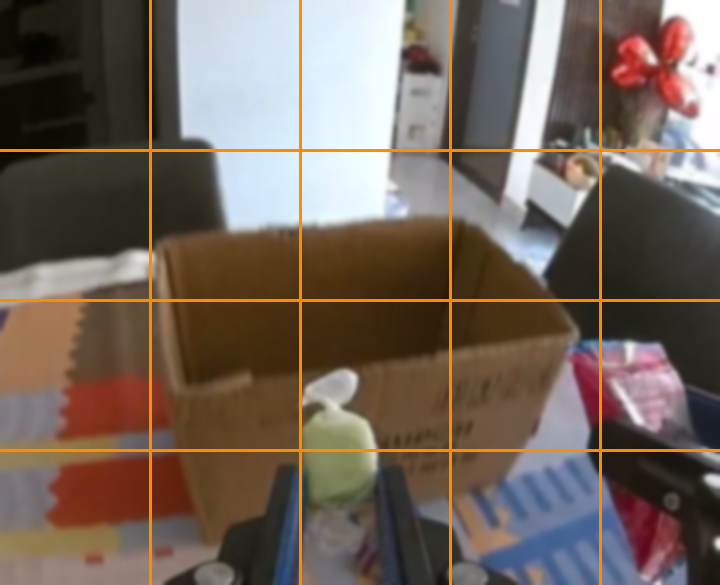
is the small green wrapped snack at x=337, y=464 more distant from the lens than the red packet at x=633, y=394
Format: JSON {"value": false}
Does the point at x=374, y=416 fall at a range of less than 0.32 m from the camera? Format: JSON {"value": true}
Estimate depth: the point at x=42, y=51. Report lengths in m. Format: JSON {"value_m": 2.63}
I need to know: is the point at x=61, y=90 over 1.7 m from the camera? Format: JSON {"value": true}
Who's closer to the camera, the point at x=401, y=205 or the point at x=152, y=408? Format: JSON {"value": "point at x=152, y=408"}
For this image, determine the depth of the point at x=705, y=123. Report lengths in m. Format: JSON {"value_m": 2.86}
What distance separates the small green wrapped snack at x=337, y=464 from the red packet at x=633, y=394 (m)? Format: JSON {"value_m": 0.10}
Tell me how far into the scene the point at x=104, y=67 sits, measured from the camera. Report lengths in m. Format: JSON {"value_m": 1.28}
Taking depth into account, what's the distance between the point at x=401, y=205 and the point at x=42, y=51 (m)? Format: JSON {"value_m": 2.67}
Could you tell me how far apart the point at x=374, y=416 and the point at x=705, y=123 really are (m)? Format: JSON {"value_m": 3.83}
